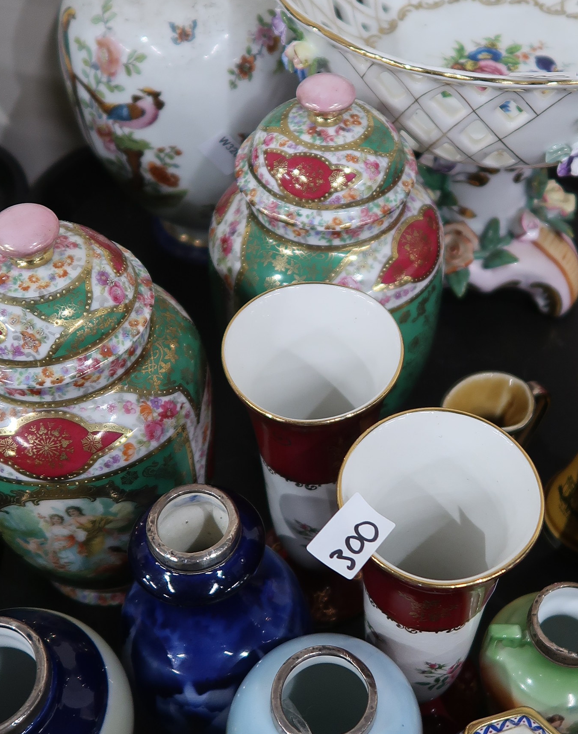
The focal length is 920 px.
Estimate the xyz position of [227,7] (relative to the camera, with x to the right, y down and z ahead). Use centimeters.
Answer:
(-6, -35, 90)

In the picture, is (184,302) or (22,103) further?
(22,103)

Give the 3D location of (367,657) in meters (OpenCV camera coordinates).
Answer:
(0.05, 0.19, 0.60)

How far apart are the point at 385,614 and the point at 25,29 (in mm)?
937

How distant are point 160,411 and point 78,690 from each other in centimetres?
20

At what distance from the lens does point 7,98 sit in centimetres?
131

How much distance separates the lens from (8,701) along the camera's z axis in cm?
64

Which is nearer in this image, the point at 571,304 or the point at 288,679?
the point at 288,679

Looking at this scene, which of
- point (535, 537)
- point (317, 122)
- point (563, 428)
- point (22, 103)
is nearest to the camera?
point (535, 537)

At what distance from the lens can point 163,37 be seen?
0.89 meters

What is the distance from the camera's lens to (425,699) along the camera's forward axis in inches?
28.7

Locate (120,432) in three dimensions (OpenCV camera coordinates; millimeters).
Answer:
(-120, 47, 671)

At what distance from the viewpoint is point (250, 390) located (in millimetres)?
721

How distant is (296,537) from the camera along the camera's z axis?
2.60 ft

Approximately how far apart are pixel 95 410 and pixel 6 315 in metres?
0.09

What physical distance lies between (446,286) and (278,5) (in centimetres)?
38

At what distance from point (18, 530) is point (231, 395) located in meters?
0.36

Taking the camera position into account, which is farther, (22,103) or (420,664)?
(22,103)

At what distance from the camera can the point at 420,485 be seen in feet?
2.24

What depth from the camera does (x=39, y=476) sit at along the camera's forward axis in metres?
0.67

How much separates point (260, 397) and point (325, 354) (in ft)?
0.21

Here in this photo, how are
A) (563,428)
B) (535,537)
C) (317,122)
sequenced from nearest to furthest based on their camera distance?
(535,537) → (317,122) → (563,428)

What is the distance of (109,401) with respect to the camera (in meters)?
0.67
